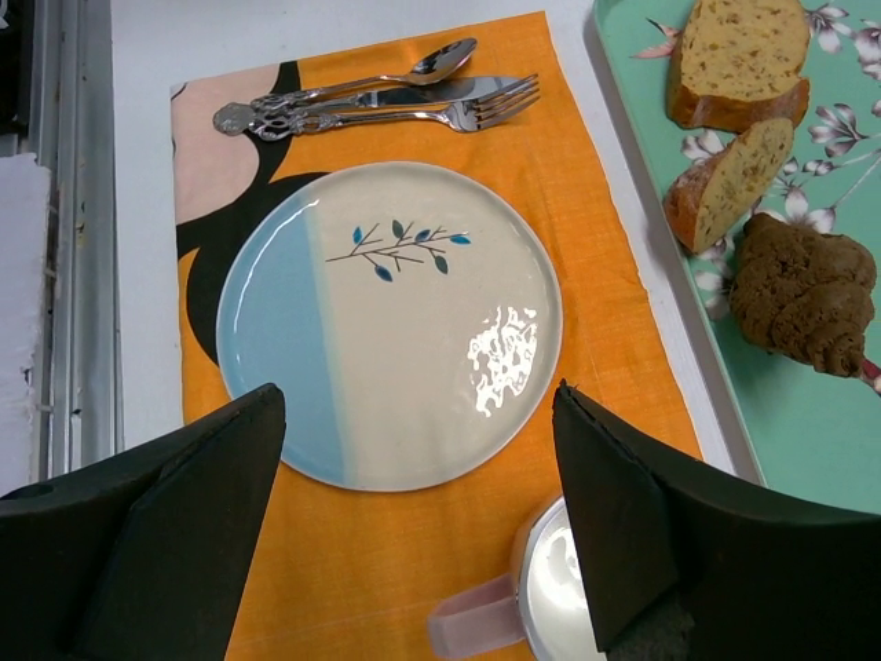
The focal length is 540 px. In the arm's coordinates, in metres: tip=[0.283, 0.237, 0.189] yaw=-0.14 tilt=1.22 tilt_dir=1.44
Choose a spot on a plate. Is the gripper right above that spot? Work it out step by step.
Plate: pixel (393, 296)
Where the gripper would land: (435, 462)
Offset right in the picture: about -0.028 m
Offset up in the picture: about 0.100 m
Picture right, in the arm's axes = (cos(yaw), sin(yaw)) = (cos(-0.14), sin(-0.14)) = (0.990, -0.140)
Picture up, in the arm's axes = (-sin(yaw), cos(yaw)) = (0.140, 0.990)
Move = offset right * picture right + offset up * picture up = -0.028 * (0.990, -0.140) + 0.100 * (0.140, 0.990) = (-0.014, 0.103) m
Target = tip + move = (0.283, 0.237) + (-0.014, 0.103) = (0.269, 0.340) m
Length of the move = sqrt((-0.014)^2 + 0.103^2) = 0.104 m
Lined up (within 0.02 m)? 0.104 >= 0.02, so no
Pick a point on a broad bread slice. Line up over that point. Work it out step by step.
Broad bread slice: pixel (741, 48)
Where the gripper would land: (435, 462)
Offset right in the picture: about 0.201 m
Offset up in the picture: about 0.269 m
Picture right, in the arm's axes = (cos(yaw), sin(yaw)) = (cos(-0.14), sin(-0.14)) = (0.990, -0.140)
Picture up, in the arm's axes = (-sin(yaw), cos(yaw)) = (0.140, 0.990)
Move = offset right * picture right + offset up * picture up = 0.201 * (0.990, -0.140) + 0.269 * (0.140, 0.990) = (0.237, 0.238) m
Target = tip + move = (0.283, 0.237) + (0.237, 0.238) = (0.520, 0.475) m
Length of the move = sqrt(0.237^2 + 0.238^2) = 0.336 m
Lined up already (within 0.02 m)? 0.336 >= 0.02, so no
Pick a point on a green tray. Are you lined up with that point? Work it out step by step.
Green tray: pixel (812, 426)
Where the gripper would land: (435, 462)
Offset right in the picture: about 0.218 m
Offset up in the picture: about 0.023 m
Picture right, in the arm's axes = (cos(yaw), sin(yaw)) = (cos(-0.14), sin(-0.14)) = (0.990, -0.140)
Picture up, in the arm's axes = (-sin(yaw), cos(yaw)) = (0.140, 0.990)
Move = offset right * picture right + offset up * picture up = 0.218 * (0.990, -0.140) + 0.023 * (0.140, 0.990) = (0.219, -0.008) m
Target = tip + move = (0.283, 0.237) + (0.219, -0.008) = (0.502, 0.229) m
Length of the move = sqrt(0.219^2 + (-0.008)^2) = 0.219 m
Lined up (within 0.02 m)? 0.219 >= 0.02, so no
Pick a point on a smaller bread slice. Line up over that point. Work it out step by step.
Smaller bread slice: pixel (720, 186)
Where the gripper would land: (435, 462)
Offset right in the picture: about 0.160 m
Offset up in the picture: about 0.148 m
Picture right, in the arm's axes = (cos(yaw), sin(yaw)) = (cos(-0.14), sin(-0.14)) = (0.990, -0.140)
Picture up, in the arm's axes = (-sin(yaw), cos(yaw)) = (0.140, 0.990)
Move = offset right * picture right + offset up * picture up = 0.160 * (0.990, -0.140) + 0.148 * (0.140, 0.990) = (0.179, 0.124) m
Target = tip + move = (0.283, 0.237) + (0.179, 0.124) = (0.462, 0.361) m
Length of the move = sqrt(0.179^2 + 0.124^2) = 0.218 m
Lined up already (within 0.02 m)? 0.218 >= 0.02, so no
